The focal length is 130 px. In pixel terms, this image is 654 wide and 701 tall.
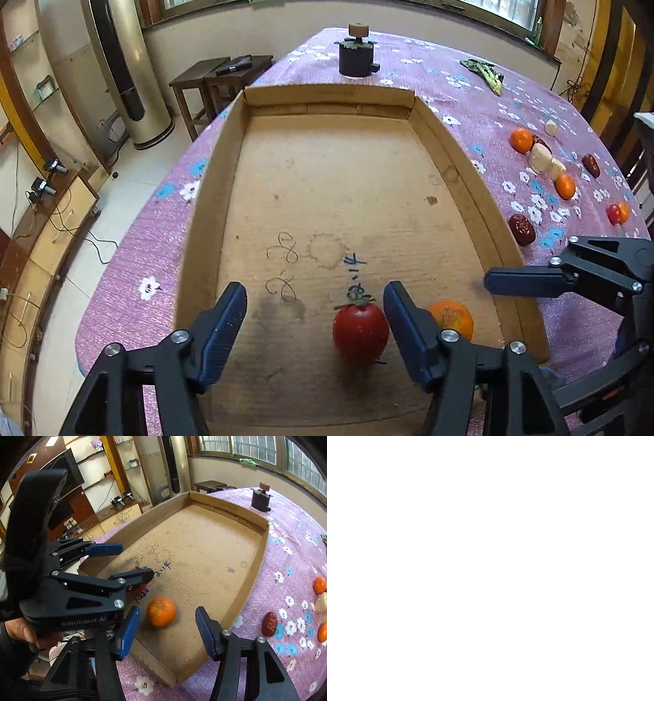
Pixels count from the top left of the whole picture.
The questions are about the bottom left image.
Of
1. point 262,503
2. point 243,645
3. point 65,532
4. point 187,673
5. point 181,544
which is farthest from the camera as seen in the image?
point 65,532

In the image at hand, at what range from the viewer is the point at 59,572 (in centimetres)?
7.5

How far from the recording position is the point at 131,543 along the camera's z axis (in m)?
0.22

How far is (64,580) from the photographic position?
0.245ft

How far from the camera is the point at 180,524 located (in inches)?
9.46

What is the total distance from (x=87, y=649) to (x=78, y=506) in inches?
82.80

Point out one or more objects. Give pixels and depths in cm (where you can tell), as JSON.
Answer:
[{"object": "orange", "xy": [161, 614], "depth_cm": 12.1}, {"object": "tray", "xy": [225, 506], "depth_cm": 22.8}, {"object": "tomato", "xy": [141, 587]}]

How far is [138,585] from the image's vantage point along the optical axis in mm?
121

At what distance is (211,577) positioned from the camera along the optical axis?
168mm

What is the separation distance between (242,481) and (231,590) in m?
1.54

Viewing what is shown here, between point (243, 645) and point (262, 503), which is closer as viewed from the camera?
point (243, 645)

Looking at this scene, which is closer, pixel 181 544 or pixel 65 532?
pixel 181 544

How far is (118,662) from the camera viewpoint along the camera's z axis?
11.8 centimetres

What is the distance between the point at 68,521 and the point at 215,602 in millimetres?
2196

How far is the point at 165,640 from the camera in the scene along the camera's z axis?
0.13 meters

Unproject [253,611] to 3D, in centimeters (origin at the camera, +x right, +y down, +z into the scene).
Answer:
(11.3, 4.5, 13.0)

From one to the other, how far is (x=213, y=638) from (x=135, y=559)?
168 mm

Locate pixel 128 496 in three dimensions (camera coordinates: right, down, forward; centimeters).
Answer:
(-54.7, -115.3, 148.3)
